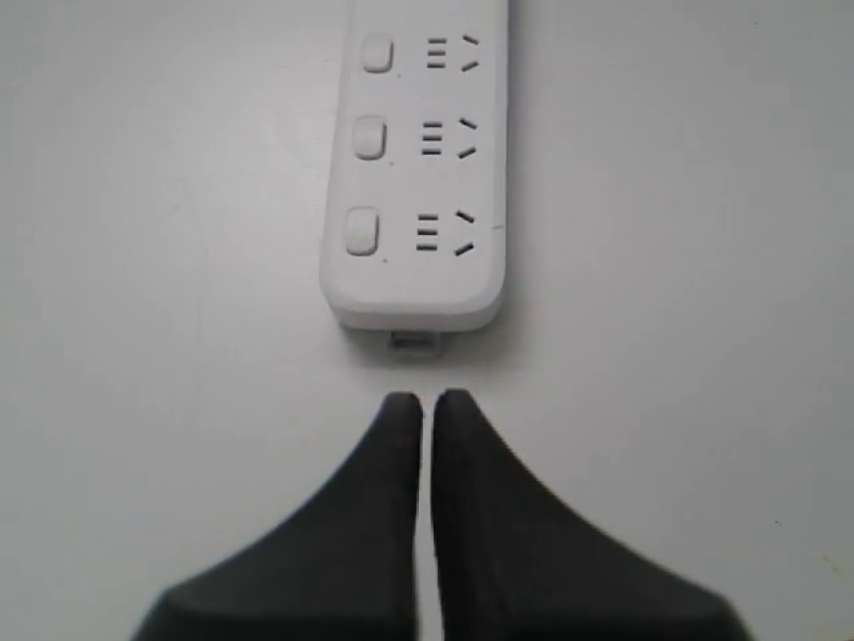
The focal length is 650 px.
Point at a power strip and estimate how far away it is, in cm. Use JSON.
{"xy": [414, 253], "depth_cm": 24.5}
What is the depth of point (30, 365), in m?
0.269
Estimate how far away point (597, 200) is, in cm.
28.2
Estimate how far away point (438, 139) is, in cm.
26.3
